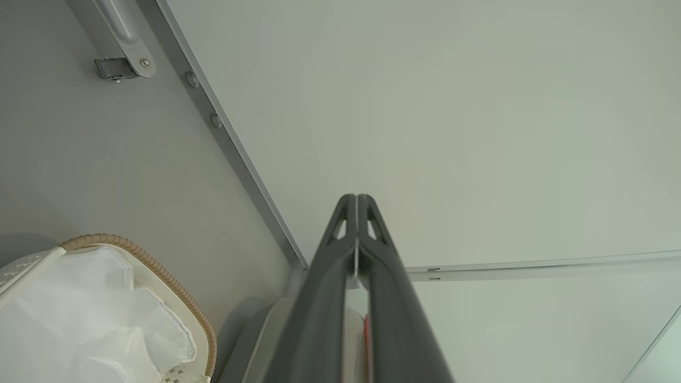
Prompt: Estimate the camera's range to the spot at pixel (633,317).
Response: 79.6 centimeters.

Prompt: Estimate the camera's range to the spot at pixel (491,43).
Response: 45.4 centimeters.

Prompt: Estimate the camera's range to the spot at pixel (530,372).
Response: 108.8 centimeters.

